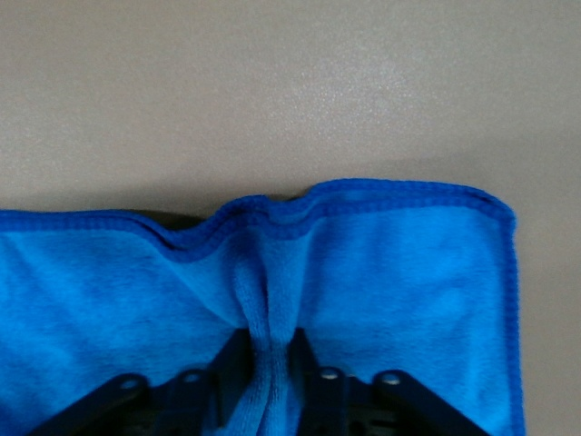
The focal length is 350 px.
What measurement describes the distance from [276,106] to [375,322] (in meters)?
0.092

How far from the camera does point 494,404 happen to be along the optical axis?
0.151m

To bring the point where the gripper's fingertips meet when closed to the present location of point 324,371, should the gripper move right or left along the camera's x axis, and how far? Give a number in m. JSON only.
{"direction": "right", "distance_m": 0.022}

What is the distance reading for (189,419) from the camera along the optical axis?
0.089 meters

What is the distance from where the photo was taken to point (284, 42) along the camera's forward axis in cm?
12.7

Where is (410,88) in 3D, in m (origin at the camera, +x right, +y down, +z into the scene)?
(0.044, -0.049, 0.130)

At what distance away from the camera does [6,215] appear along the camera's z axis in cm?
13.1

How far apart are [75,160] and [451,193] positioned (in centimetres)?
14.4

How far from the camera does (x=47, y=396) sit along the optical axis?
14.4 cm

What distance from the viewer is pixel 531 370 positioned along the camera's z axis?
0.494ft

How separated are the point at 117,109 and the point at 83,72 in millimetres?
18

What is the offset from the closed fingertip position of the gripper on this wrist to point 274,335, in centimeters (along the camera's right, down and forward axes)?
(0.4, -1.6, -3.2)

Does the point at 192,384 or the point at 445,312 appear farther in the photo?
the point at 445,312

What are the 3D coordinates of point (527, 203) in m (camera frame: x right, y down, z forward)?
(0.093, -0.006, 0.137)

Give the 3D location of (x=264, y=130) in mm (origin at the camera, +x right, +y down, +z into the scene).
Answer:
(-11, -34, 133)

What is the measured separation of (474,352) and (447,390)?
2.0 centimetres

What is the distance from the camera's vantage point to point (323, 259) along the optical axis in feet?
0.442

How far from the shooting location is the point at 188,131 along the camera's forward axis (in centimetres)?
13.3

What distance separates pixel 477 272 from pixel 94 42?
169 mm

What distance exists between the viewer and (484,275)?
0.139 metres

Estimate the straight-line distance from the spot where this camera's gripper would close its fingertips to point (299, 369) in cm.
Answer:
4.1

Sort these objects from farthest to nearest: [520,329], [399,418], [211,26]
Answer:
1. [520,329]
2. [211,26]
3. [399,418]

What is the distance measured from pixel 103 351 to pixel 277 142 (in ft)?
0.358

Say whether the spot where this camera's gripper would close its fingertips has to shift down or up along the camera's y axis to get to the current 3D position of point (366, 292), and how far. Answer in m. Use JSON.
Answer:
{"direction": "up", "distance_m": 0.031}

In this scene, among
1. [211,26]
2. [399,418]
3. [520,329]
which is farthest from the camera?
[520,329]

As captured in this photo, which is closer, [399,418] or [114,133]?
[399,418]
